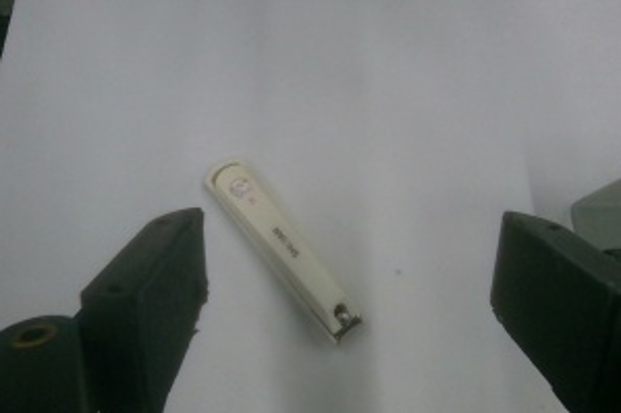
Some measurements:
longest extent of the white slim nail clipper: 7 centimeters
